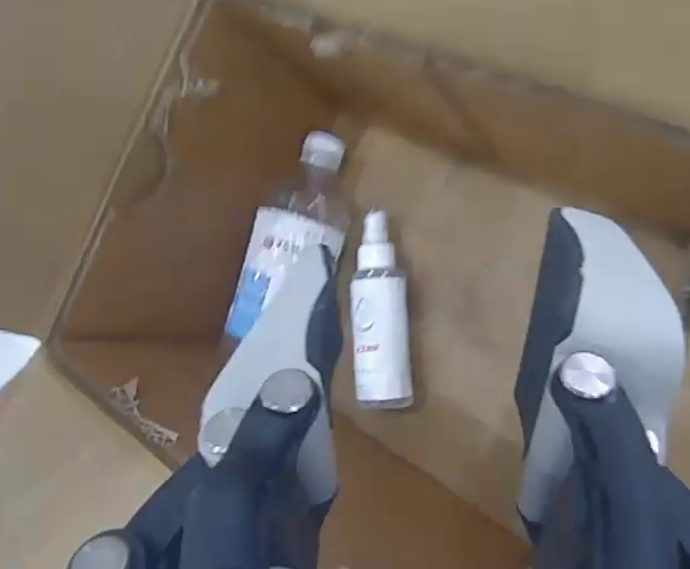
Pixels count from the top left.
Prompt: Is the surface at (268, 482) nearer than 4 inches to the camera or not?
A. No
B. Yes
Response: B

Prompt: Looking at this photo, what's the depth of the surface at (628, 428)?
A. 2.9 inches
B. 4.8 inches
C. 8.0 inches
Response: A

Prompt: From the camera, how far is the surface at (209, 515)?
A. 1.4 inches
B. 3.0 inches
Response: B

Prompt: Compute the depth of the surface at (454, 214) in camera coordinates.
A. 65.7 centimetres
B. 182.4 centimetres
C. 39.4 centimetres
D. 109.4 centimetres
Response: C

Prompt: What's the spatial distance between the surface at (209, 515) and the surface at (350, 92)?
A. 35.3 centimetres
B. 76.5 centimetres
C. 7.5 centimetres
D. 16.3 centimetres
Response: A

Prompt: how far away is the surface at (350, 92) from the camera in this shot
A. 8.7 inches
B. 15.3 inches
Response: B

